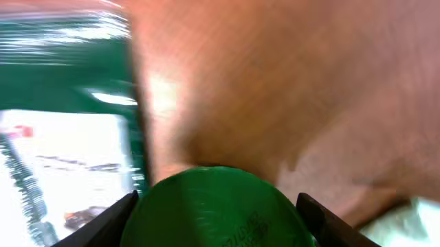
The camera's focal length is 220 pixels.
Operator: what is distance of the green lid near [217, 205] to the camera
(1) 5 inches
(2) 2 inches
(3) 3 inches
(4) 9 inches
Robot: (3)
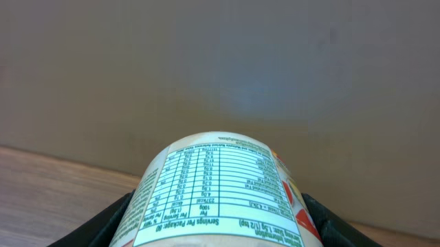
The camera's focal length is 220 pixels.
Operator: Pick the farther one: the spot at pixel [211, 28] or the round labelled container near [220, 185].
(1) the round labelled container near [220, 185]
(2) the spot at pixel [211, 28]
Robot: (2)
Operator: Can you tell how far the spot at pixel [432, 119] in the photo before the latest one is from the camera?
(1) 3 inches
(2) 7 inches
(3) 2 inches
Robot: (1)
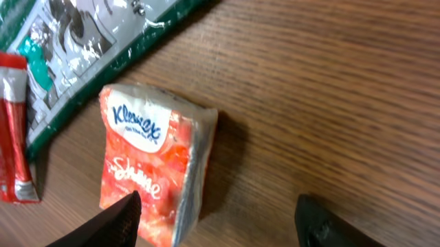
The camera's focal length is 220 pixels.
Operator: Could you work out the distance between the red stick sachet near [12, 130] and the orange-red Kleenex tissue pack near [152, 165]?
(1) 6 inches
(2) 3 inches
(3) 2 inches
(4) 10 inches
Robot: (1)
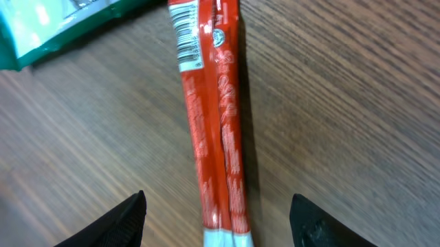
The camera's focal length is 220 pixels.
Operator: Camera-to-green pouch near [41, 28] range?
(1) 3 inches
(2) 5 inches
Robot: (2)
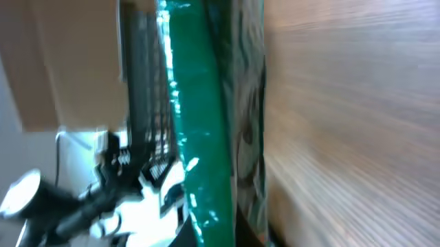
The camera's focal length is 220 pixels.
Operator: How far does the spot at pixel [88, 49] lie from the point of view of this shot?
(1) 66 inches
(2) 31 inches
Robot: (2)
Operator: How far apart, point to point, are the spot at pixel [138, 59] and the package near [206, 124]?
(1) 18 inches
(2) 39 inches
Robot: (1)
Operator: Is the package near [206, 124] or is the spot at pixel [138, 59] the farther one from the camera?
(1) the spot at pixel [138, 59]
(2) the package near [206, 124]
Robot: (1)
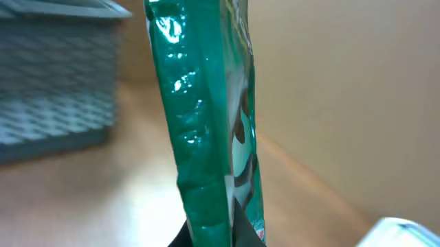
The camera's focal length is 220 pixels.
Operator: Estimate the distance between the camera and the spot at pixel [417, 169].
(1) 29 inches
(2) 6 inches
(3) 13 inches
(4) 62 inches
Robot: (3)
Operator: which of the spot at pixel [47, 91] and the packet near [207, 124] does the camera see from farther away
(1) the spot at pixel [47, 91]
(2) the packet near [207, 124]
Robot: (1)
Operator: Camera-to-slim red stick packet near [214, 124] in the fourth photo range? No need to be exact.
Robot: 4 inches
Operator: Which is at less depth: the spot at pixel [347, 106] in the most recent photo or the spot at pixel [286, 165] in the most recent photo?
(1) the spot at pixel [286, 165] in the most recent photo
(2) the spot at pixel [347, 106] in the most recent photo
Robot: (2)
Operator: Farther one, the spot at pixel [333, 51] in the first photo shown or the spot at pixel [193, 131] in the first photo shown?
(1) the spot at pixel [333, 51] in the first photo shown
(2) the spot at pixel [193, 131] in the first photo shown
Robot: (2)
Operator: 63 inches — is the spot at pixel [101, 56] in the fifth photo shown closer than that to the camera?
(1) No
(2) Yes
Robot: (2)
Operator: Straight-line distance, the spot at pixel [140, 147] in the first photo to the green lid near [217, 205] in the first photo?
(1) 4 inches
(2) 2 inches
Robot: (2)
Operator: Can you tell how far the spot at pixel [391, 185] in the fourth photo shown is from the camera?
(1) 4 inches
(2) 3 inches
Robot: (1)
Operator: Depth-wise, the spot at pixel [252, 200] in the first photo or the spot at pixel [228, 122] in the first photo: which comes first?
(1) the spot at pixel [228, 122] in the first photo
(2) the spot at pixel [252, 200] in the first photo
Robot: (2)
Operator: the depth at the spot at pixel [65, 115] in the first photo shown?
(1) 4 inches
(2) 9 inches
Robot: (1)
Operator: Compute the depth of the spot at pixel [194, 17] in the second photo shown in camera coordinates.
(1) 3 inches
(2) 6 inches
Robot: (2)
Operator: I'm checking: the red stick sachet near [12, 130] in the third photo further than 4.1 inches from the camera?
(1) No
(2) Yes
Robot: (2)
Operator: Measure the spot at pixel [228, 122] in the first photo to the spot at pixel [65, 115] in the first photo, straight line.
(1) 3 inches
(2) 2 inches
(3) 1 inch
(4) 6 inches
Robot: (1)
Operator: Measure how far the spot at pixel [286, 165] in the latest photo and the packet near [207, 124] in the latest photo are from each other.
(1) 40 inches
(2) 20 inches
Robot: (2)
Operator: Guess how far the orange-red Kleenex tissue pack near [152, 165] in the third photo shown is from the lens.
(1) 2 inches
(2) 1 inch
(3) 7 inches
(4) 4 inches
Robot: (4)
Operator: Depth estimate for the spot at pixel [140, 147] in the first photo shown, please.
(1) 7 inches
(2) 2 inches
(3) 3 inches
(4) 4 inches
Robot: (4)
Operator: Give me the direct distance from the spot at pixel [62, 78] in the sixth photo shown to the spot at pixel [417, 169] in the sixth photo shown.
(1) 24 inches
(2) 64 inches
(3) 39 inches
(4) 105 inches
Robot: (1)
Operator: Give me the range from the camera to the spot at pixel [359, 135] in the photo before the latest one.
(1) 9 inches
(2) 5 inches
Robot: (1)
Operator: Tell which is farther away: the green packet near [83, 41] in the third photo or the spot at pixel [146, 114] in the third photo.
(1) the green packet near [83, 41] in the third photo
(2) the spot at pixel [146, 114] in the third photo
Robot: (1)
